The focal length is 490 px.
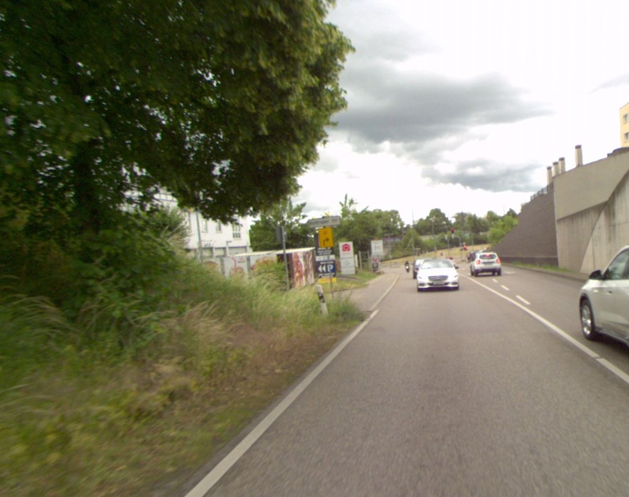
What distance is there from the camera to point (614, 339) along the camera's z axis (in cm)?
651

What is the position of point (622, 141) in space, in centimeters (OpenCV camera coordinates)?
(2090, -745, 2944)

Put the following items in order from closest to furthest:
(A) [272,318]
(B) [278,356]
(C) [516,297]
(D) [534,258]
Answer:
(B) [278,356], (A) [272,318], (C) [516,297], (D) [534,258]

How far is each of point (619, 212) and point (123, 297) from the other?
17.2 metres

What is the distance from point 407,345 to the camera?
29.5ft

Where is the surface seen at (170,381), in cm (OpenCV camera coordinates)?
(-155, 157, 636)

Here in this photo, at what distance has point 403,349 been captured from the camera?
28.4ft

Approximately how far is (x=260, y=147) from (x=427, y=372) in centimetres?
419

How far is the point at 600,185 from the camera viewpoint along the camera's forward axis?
27.5 m

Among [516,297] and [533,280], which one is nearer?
[516,297]

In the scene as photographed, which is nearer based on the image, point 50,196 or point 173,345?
point 173,345

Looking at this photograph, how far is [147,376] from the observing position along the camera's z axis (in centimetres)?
650

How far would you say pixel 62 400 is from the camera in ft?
17.1

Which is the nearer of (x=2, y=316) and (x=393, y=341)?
(x=2, y=316)

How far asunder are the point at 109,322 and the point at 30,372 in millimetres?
878

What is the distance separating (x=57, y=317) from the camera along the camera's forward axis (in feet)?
23.4

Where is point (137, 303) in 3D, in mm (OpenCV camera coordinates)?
(-2189, 758, 7403)

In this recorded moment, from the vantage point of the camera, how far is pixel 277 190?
28.3 feet

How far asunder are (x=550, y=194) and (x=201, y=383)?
110 ft

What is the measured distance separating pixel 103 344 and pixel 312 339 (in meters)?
4.03

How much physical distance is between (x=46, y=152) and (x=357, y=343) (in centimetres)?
575

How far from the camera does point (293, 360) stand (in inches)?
336

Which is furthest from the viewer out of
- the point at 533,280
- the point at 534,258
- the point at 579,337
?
the point at 534,258
